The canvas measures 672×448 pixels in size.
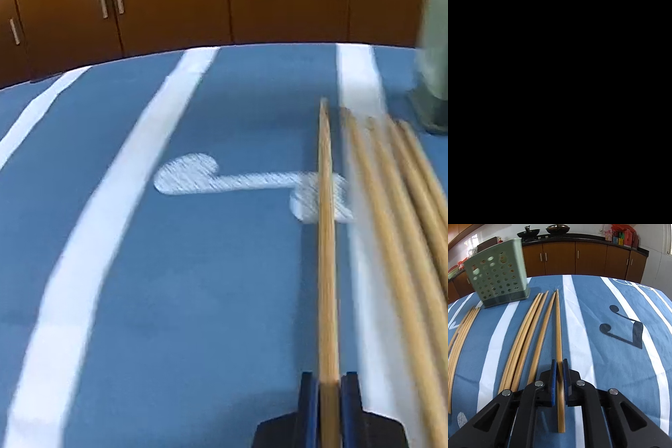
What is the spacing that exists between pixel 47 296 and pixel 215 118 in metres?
0.149

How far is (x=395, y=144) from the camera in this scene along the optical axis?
0.692ft

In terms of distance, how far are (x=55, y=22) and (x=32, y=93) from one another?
1179mm

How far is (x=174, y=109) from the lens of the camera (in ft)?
0.911

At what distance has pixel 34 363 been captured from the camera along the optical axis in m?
0.149

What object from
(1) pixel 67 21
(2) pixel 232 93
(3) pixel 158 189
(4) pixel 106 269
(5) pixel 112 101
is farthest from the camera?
(1) pixel 67 21

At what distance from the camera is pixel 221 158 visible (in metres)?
0.225

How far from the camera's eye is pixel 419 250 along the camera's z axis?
15.4cm

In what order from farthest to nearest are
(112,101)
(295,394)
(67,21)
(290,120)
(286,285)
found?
(67,21) → (112,101) → (290,120) → (286,285) → (295,394)

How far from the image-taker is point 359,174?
0.198 meters

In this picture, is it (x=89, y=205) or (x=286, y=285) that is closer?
(x=286, y=285)

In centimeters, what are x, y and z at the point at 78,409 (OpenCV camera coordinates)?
(-5.6, 6.3, 13.2)

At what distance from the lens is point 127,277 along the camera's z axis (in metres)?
0.174

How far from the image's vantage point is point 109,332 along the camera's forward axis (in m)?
0.154

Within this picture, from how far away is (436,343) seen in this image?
12.4 cm

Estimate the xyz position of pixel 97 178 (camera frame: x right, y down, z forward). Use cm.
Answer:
(-7.5, -2.8, 23.3)

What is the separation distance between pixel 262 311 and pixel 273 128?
13.0 cm

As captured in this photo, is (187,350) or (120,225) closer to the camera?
(187,350)

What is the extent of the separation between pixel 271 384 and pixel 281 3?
1.320 metres

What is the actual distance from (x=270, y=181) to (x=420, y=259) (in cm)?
8.4

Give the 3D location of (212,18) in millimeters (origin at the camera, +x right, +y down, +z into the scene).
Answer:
(-72, -678, 1251)

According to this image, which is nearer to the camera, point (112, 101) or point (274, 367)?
point (274, 367)

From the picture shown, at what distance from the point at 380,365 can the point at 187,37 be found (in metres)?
1.381
